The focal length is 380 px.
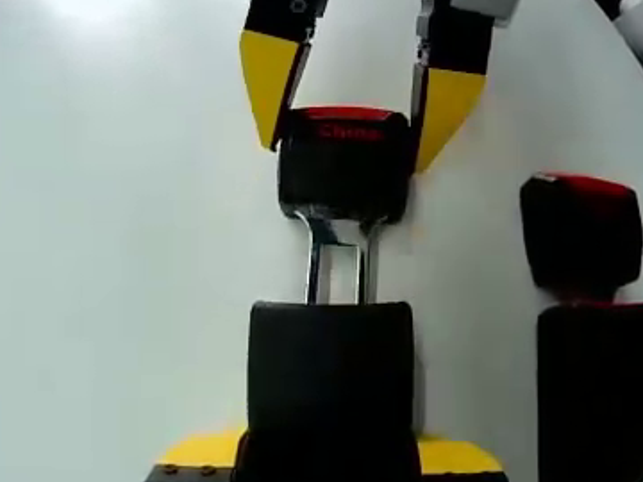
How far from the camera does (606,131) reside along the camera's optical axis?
0.542ft

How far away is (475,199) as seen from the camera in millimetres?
153

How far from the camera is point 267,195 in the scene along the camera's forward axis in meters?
0.158

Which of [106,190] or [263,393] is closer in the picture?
[263,393]

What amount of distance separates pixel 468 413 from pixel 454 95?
0.372 ft

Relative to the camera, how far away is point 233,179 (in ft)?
0.532

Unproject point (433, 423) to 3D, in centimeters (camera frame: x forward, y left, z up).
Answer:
(12.2, -4.0, -6.6)

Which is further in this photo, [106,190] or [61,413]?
[106,190]

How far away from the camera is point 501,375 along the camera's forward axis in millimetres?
126

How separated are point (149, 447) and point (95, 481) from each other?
3.6cm

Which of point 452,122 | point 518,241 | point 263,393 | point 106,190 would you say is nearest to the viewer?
point 263,393

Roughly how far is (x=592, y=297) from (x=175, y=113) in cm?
21.1

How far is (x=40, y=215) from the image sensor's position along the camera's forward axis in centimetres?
16.4

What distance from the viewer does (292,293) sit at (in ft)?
0.467

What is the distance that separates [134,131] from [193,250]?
3.21 inches

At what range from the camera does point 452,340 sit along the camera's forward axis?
0.132 meters

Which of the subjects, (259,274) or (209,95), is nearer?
(259,274)

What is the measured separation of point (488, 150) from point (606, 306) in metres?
0.089

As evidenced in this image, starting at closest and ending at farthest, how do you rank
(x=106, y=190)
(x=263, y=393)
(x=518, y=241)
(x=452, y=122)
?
1. (x=263, y=393)
2. (x=452, y=122)
3. (x=518, y=241)
4. (x=106, y=190)

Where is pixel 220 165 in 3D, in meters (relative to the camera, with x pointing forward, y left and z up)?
(0.165, 0.045, 0.034)

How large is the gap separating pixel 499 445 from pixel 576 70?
218 mm

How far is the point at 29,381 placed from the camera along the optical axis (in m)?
0.132

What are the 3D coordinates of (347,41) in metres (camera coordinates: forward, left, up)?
(0.191, -0.014, 0.111)
